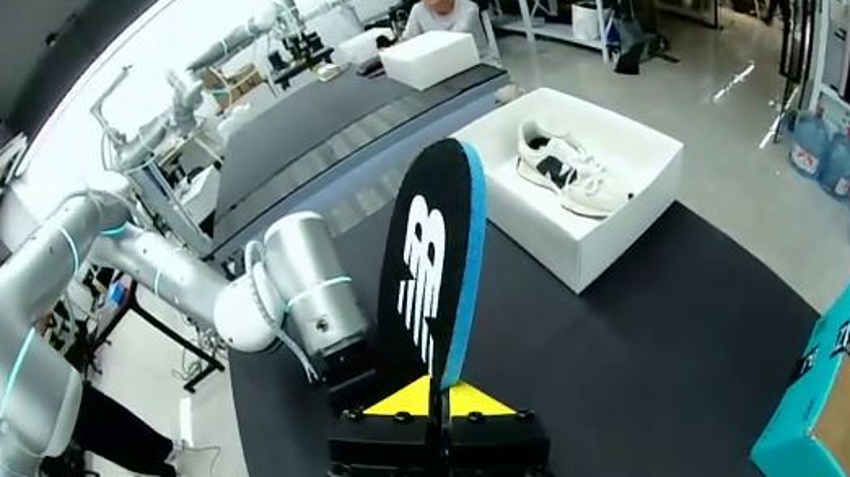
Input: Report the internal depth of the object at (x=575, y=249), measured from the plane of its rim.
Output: 139 mm
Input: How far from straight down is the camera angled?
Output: 47°
